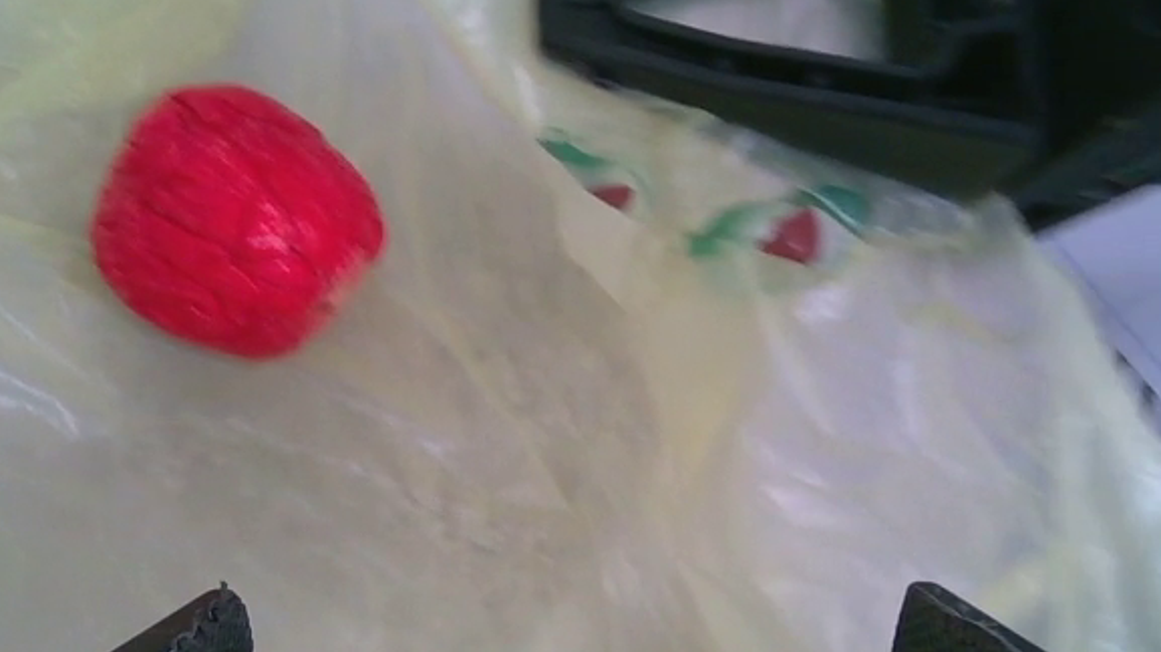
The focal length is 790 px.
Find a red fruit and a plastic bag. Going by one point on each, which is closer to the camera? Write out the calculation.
Red fruit: at (232, 218), depth ≈ 18.2 cm
Plastic bag: at (524, 536), depth ≈ 24.3 cm
Depths: 18.2 < 24.3
Closer: red fruit
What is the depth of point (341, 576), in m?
0.209
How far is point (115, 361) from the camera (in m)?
0.203
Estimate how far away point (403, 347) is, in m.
0.251
